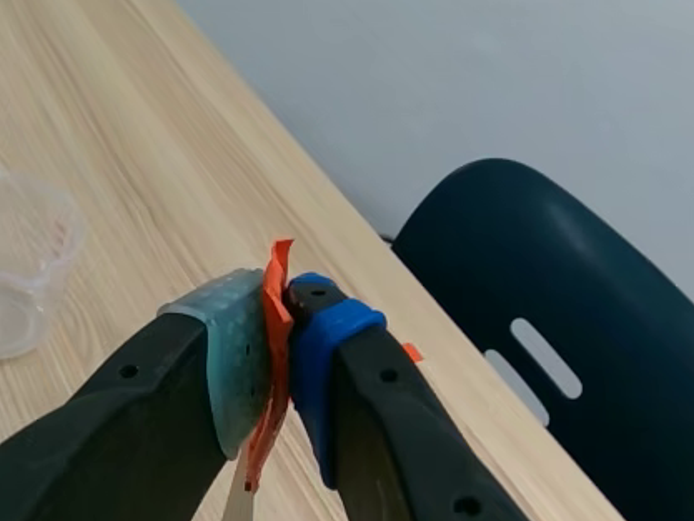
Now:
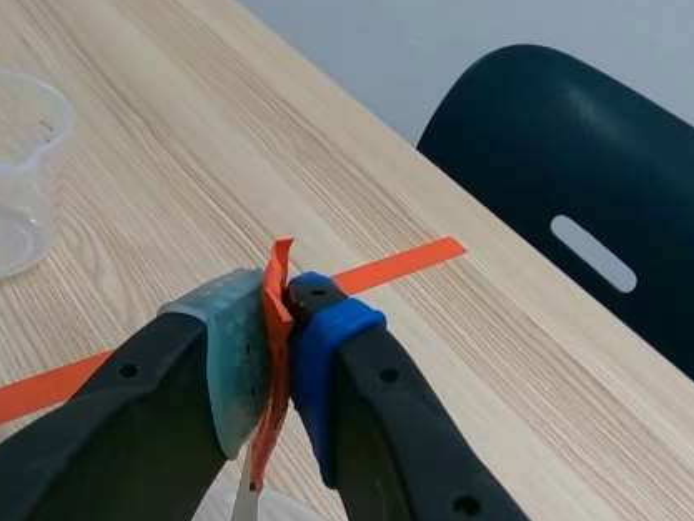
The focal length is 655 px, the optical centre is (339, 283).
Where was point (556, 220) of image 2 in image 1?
[516, 322]
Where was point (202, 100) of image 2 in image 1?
[202, 188]
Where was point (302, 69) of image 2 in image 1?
[297, 160]
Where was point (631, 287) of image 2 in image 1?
[577, 394]
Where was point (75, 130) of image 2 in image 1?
[83, 212]
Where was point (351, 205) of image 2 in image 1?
hidden
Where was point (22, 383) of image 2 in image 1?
hidden
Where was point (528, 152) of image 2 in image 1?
[497, 257]
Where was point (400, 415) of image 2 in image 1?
on the gripper
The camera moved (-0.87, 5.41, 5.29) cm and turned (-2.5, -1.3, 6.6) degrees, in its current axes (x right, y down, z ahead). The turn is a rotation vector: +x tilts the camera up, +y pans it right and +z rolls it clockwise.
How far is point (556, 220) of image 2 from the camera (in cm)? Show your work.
In image 1: (516, 322)
Lens distortion: small
Without the rotation = (516, 322) rotated by (2.5, 1.3, -6.6) degrees = (534, 272)
Shift in y = 272 - 220 = 52 px
Pixels from centre = 272 - 283 = -11 px
Depth = (focal length * move down - pixels from centre * move ahead) / shift = (655 * 5.41 - (-11) * 5.29) / 52 = (3543.55 - (-58.19)) / 52 = 3601.74 / 52 = 69.3 cm
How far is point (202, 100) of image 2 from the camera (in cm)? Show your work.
In image 1: (202, 188)
Lens distortion: small
Without the rotation = (202, 188) rotated by (2.5, 1.3, -6.6) degrees = (205, 175)
Shift in y = 175 - 100 = 75 px
Pixels from centre = 175 - 283 = -108 px
Depth = (focal length * move down - pixels from centre * move ahead) / shift = (655 * 5.41 - (-108) * 5.29) / 75 = (3543.55 - (-571.32)) / 75 = 4114.87 / 75 = 54.9 cm
